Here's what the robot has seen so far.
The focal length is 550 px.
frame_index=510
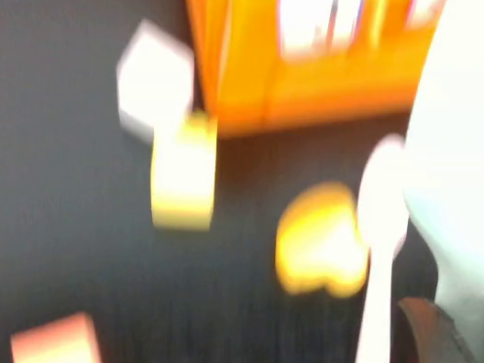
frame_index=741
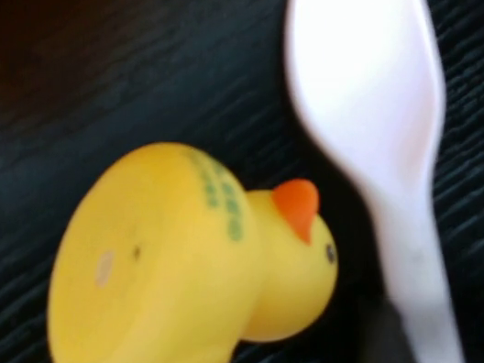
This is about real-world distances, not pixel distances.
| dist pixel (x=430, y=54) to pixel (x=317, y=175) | 39 mm. |
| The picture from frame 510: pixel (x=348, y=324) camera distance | 355 mm. |
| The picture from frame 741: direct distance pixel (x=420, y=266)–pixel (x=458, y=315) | 17 mm. |
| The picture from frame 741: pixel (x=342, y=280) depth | 132 mm. |
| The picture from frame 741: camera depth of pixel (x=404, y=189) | 131 mm. |
